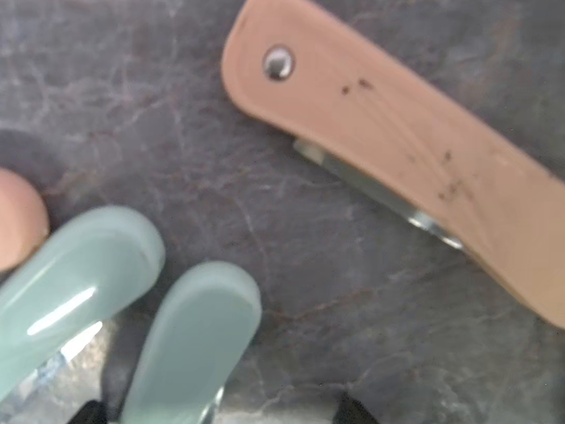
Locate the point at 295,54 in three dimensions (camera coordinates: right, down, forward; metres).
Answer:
(0.002, -0.028, 0.069)

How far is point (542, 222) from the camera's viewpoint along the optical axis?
83 mm

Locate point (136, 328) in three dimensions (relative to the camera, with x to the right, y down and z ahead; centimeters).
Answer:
(-3.8, 2.8, 8.4)

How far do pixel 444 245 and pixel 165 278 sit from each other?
0.219 ft

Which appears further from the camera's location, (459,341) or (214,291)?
(459,341)

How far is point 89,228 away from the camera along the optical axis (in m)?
0.069

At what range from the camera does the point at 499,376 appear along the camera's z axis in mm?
102

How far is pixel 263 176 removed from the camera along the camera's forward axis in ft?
0.264

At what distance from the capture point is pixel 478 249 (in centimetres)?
8.3

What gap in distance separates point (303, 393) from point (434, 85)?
0.248ft

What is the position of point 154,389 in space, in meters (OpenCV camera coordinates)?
(-0.032, 0.040, 0.080)

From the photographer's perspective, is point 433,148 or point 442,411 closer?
point 433,148

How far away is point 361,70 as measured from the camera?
7.1 cm

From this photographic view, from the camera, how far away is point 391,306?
0.304 ft

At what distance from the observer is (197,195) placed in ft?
0.259

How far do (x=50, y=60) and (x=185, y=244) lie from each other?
4.7 centimetres

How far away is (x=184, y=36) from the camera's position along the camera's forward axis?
71 mm

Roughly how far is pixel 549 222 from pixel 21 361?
4.70 inches

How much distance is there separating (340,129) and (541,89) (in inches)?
1.77

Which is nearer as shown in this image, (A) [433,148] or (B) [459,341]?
(A) [433,148]

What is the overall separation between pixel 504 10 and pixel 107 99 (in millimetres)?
83
